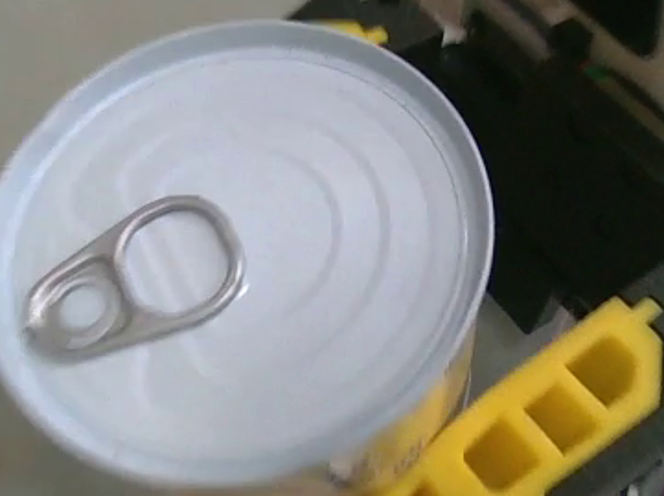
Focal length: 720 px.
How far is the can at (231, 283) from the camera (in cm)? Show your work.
Real size ~ 7.4 cm
Endpoints: (142, 481), (345, 34)
Apparent size = sqrt((345 - 142)**2 + (481 - 34)**2) = 491 px
Distance from the camera = focal length * real size / apparent size = 720 * 7.4 / 491 = 10.9 cm
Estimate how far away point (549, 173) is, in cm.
15.8
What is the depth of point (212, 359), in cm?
10.0
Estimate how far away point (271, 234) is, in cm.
10.5
